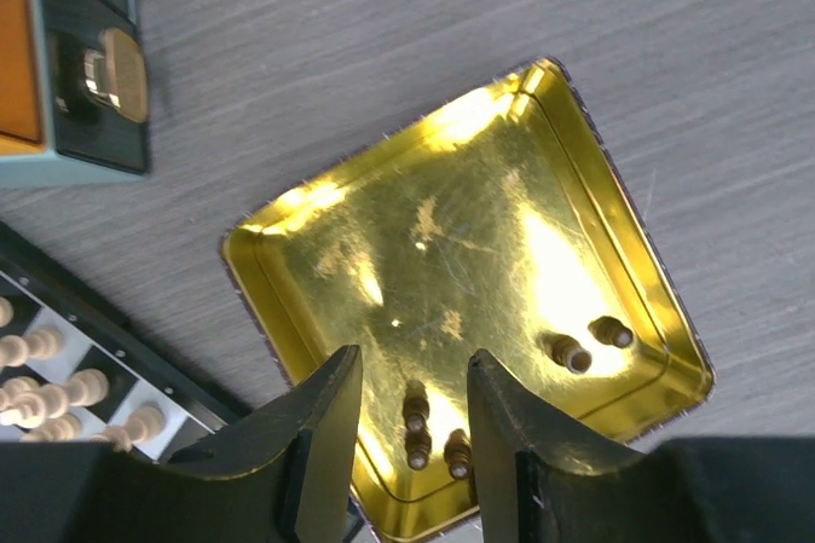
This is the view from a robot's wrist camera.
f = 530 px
fingertip distance (the checkered board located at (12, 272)) = 24.5 cm
fingertip distance (the gold tin located at (461, 244)) = 13.7 cm
